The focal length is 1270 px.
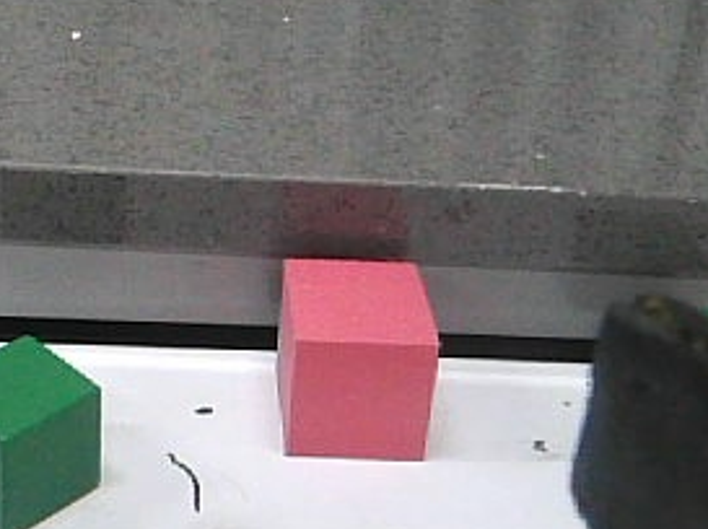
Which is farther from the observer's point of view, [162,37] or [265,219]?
[162,37]

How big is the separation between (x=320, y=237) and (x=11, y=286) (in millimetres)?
145

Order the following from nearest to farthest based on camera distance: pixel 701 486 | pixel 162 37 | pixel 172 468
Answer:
pixel 701 486
pixel 172 468
pixel 162 37

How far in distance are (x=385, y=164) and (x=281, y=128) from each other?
2.15 inches

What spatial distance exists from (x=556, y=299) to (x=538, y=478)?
0.089m

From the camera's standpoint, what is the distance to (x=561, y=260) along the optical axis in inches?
23.75

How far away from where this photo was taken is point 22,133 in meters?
0.573

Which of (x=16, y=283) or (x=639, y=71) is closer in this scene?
(x=16, y=283)

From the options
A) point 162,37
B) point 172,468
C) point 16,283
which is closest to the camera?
point 172,468

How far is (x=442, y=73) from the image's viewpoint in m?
0.676

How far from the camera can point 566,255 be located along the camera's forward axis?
602mm

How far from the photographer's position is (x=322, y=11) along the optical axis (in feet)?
2.405

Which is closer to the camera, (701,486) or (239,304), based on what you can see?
(701,486)

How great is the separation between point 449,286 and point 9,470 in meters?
0.225

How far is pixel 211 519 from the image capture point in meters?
0.521

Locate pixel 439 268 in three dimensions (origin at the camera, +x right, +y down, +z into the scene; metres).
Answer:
(0.039, 0.001, 0.600)

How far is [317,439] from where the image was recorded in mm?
553

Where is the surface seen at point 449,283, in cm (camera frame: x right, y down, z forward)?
(4.3, 0.8, 60.6)

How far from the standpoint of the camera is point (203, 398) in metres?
0.580

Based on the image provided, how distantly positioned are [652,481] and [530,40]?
64.5cm

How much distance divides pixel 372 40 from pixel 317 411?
0.244 m

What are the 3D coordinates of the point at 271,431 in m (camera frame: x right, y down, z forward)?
(-0.037, 0.072, 0.568)

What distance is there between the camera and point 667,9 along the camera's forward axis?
789mm
